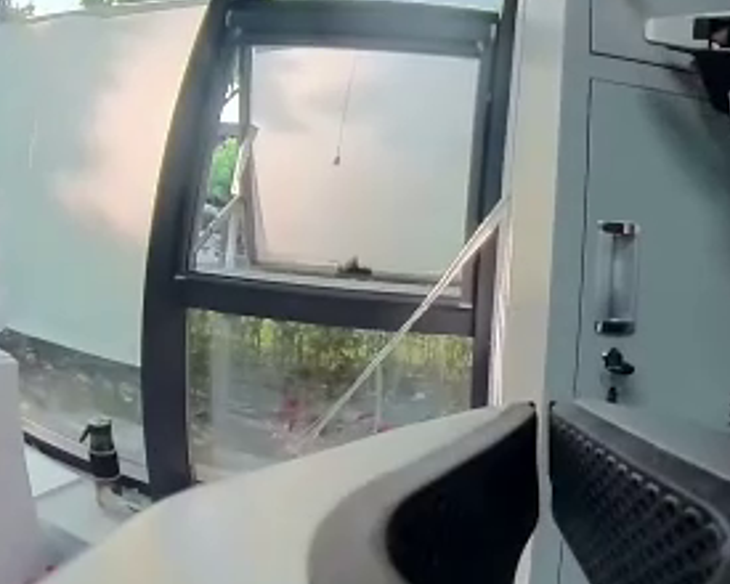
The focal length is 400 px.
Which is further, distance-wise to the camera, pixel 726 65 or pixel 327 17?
pixel 327 17

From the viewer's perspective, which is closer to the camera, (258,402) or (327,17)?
(327,17)

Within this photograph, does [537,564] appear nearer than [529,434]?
No

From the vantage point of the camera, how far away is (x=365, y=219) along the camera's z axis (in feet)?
3.987

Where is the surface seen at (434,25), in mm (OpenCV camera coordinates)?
(146, -751, 988)

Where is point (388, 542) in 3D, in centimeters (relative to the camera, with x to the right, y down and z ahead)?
(0.1, 4.0, 6.3)

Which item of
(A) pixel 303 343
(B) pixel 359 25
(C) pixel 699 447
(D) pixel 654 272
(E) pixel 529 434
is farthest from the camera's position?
(A) pixel 303 343

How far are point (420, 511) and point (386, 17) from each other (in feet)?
4.086

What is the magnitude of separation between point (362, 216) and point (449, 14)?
2.115 ft

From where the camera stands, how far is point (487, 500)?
0.288 ft

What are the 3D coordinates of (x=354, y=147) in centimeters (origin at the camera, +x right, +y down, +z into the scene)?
(-4.8, -42.2, 118.0)

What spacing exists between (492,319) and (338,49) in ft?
3.040

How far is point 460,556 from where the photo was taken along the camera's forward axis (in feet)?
0.265

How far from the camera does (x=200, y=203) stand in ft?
4.193

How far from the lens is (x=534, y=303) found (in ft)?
1.287

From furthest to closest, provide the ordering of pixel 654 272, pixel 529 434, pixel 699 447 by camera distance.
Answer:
pixel 654 272 → pixel 529 434 → pixel 699 447

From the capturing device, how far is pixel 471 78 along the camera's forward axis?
1048 mm

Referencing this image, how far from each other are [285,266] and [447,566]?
4.223ft

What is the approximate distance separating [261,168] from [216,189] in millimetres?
158

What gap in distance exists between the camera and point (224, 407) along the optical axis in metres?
1.409

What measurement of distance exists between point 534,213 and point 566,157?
3.98 inches

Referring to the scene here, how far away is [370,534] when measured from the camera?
63 mm

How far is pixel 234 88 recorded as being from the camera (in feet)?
4.108
